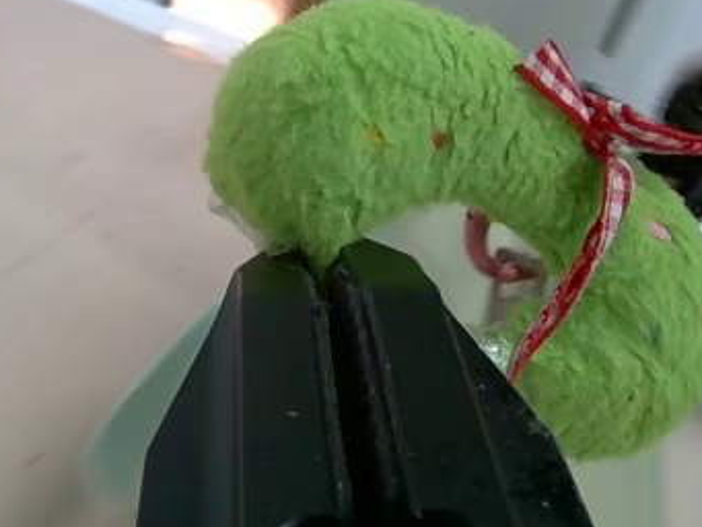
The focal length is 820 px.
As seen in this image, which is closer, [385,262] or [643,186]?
[385,262]

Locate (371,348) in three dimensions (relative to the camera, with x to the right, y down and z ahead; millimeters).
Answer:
(2, 7, 72)

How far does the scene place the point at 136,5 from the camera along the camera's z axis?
0.780 meters

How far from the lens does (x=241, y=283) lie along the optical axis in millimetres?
81

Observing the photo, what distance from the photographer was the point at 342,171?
3.69 inches

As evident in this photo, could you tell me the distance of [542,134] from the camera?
109 mm

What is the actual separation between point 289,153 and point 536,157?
0.113ft

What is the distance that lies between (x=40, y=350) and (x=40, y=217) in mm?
107

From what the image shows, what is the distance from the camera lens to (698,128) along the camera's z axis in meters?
0.310

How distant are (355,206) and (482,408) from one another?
0.111 feet

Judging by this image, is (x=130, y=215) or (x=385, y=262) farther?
(x=130, y=215)

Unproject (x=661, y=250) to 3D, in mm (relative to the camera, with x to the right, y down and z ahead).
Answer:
(41, -2, 113)

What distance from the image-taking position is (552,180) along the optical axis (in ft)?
0.361

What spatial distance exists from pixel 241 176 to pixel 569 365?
49 millimetres

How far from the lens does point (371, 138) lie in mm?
97

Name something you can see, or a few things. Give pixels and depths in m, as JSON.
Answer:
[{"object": "curved lime-green plush", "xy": [451, 182], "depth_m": 0.106}]

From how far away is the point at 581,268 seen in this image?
108 millimetres

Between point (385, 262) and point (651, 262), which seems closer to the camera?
point (385, 262)
